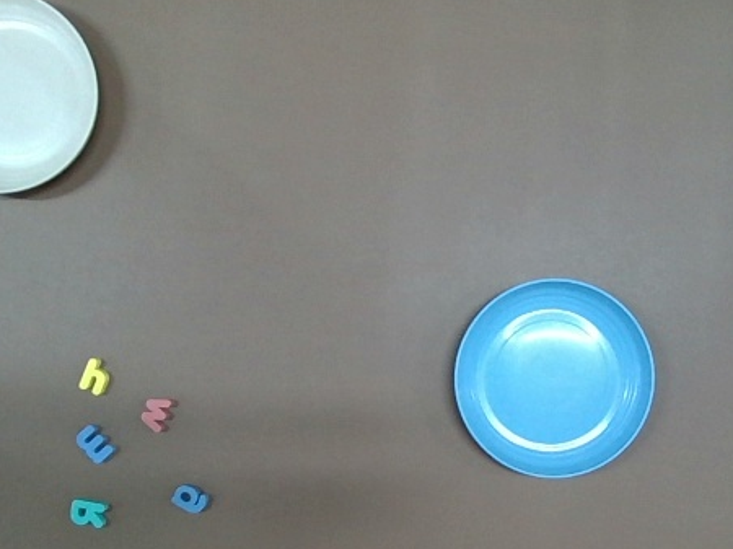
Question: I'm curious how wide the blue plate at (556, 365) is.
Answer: about 0.197 metres

